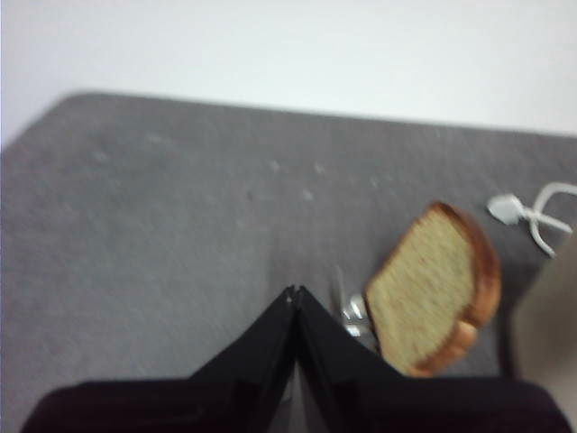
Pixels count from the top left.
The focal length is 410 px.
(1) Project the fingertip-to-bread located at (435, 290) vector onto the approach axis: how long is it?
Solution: 153 millimetres forward.
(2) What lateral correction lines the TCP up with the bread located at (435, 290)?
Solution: 100 millimetres to the right, roughly.
